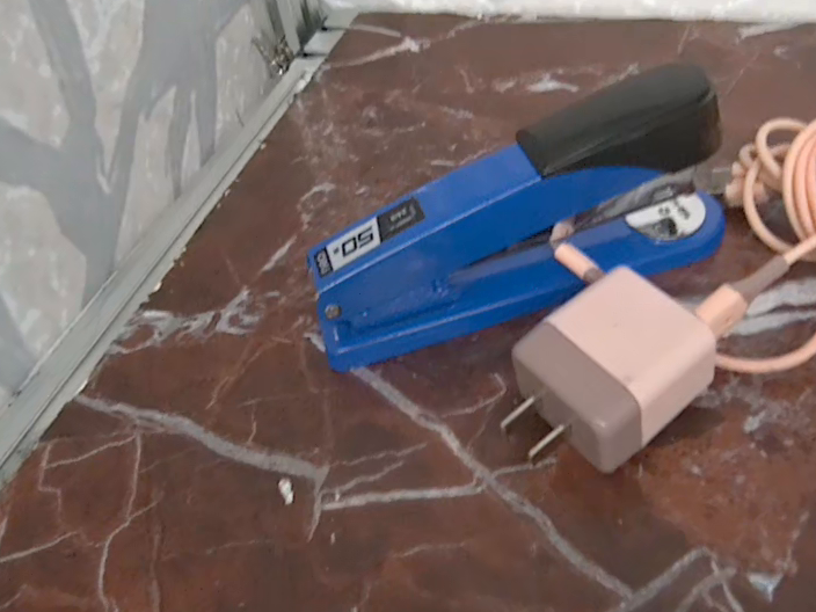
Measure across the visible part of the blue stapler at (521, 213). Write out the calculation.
Actual size ≈ 13.9 cm
Edges: (312, 279), (713, 153)
Size in the image = sqrt((713 - 312)^2 + (279 - 153)^2) = 420 px
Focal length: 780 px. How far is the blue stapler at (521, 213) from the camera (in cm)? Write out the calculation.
Depth = focal length * actual size / size in the image = 780 * 13.9 / 420 = 25.8 cm
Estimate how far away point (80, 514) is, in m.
0.255
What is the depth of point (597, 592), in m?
0.210
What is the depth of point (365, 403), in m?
0.265
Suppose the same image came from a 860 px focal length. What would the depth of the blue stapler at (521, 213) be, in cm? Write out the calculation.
Depth = focal length * actual size / size in the image = 860 * 13.9 / 420 = 28.5 cm
